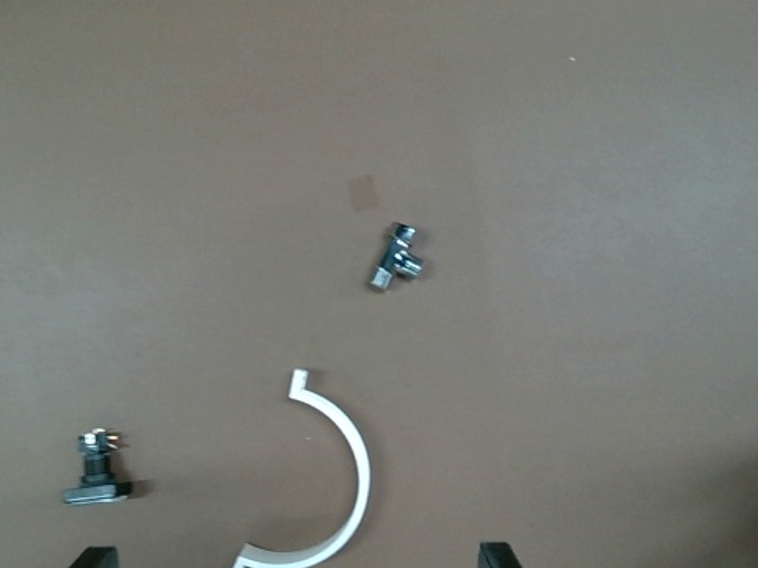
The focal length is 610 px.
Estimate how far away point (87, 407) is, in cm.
56.3
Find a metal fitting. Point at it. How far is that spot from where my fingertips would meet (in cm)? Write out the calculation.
Where the fingertips would meet: at (302, 558), depth ≈ 16.4 cm
Metal fitting: at (400, 262), depth ≈ 52.2 cm
Forward = object depth - fingertip depth = 52.2 - 16.4 = 35.8 cm
Right of the fingertips ≈ 6.2 cm
Down from the fingertips ≈ -11.8 cm
Straight-line distance = √(forward² + right² + down²) = √(35.8² + 6.2² + (-11.8)²) = 38.2 cm
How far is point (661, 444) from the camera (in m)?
0.515
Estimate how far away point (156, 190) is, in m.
0.556
